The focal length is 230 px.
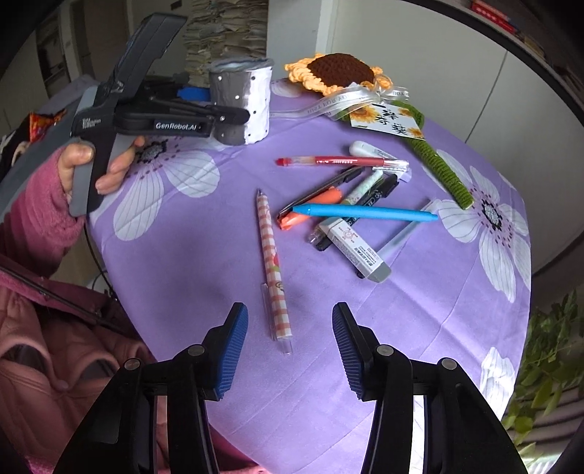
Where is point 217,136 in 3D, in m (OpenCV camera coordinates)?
(-0.088, -0.138, 0.240)

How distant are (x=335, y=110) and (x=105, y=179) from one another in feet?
0.973

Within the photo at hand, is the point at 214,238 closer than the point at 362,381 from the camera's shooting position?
No

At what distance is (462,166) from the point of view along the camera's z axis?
279 mm

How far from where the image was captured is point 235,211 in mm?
191

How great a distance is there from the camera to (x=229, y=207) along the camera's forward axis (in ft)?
0.631

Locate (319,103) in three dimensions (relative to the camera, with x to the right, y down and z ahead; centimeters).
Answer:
(4.2, -20.5, 26.8)

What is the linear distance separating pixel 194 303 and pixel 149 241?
0.075m

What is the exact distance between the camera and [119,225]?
175 millimetres

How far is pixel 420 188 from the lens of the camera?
23.1 centimetres

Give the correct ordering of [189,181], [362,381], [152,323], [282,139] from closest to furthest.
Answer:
[362,381] → [152,323] → [189,181] → [282,139]

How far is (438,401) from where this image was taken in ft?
0.158

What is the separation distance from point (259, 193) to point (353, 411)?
0.192 meters

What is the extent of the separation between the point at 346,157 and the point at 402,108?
0.187 metres

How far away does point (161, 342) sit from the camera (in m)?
0.131

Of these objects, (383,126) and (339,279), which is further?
(383,126)

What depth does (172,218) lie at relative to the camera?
18.3 cm

